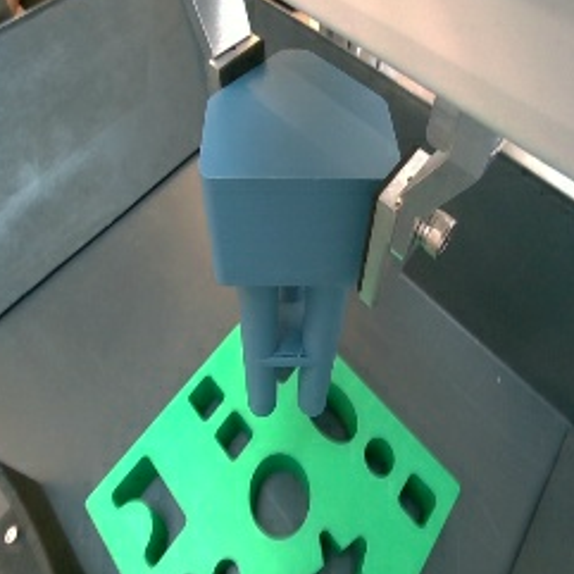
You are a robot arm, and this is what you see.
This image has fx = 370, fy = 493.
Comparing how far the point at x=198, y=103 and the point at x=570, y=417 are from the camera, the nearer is the point at x=570, y=417.
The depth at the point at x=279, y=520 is 0.354 m.
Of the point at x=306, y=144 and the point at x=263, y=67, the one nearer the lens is the point at x=306, y=144.
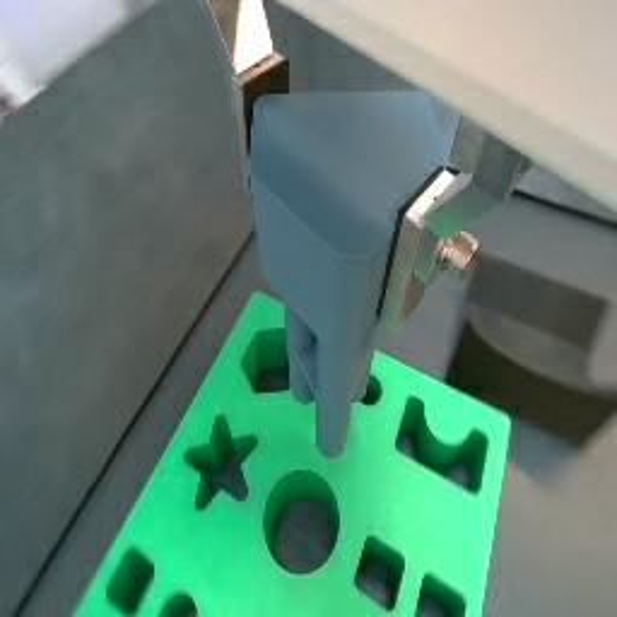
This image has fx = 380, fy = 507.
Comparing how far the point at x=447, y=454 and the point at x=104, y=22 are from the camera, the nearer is the point at x=447, y=454.
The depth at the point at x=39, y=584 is 0.298 m.
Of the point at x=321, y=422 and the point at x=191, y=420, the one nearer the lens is the point at x=321, y=422.
